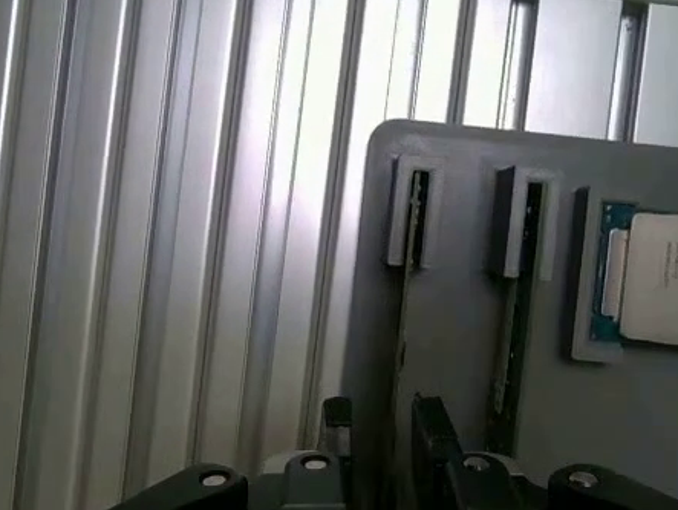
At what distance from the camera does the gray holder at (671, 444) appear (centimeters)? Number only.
21.1
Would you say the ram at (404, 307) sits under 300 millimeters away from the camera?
Yes.
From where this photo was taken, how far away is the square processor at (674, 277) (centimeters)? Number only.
19.5
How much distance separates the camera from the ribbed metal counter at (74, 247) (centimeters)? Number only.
21.7
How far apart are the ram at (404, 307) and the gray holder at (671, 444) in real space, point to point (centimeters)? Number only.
10.9
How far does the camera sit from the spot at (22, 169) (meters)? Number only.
0.216
